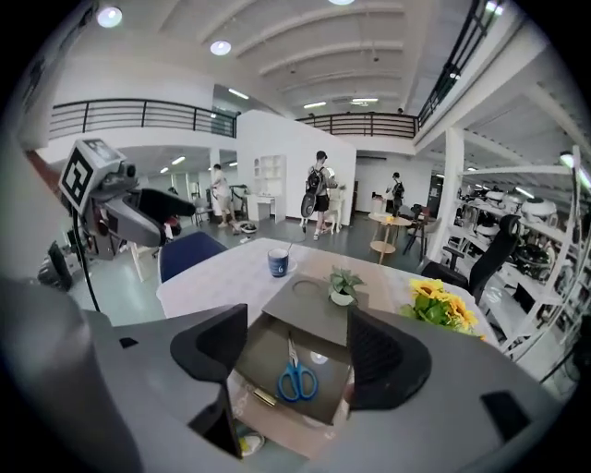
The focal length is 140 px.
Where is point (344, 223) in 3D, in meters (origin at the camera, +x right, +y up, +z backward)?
(1.303, 0.402, -3.580)

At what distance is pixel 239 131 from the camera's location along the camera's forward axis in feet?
13.086

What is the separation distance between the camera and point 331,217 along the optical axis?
346.4cm

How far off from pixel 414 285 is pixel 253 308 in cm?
42.6

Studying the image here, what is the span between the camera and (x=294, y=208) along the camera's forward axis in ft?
13.520

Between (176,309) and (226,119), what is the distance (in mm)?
6169

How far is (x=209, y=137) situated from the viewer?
3.396 m

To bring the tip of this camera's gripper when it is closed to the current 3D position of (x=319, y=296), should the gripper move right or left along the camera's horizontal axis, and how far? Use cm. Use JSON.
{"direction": "right", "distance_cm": 7.0}

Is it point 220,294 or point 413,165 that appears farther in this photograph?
point 413,165

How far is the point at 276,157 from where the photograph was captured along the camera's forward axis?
3642 mm

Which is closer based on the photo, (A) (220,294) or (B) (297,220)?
(A) (220,294)

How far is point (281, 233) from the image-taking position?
10.473 feet

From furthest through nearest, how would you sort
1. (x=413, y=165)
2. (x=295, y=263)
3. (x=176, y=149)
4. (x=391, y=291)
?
(x=413, y=165)
(x=176, y=149)
(x=295, y=263)
(x=391, y=291)

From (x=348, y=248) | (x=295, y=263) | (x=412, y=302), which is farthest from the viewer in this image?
(x=348, y=248)

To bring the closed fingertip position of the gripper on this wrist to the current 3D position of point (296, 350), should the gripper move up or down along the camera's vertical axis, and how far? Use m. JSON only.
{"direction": "down", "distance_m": 0.193}

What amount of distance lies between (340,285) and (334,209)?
3.160 metres

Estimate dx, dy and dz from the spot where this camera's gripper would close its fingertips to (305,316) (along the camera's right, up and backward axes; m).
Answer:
(0.029, -0.129, -0.193)

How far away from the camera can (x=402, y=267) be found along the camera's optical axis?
1.863 metres

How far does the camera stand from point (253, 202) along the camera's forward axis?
394.6cm

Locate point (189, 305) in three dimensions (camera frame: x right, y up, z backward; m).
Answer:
(-0.327, -0.207, -0.346)

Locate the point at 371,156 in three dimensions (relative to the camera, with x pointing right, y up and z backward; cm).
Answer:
(287.3, 309.6, -447.3)

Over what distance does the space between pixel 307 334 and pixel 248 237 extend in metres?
2.790

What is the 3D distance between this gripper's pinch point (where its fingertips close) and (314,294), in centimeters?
28.9

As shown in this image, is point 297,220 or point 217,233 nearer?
point 217,233

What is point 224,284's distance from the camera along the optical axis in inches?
18.09

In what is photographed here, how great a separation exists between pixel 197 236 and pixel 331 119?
17.827ft

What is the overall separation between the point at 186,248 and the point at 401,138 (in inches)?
219.94
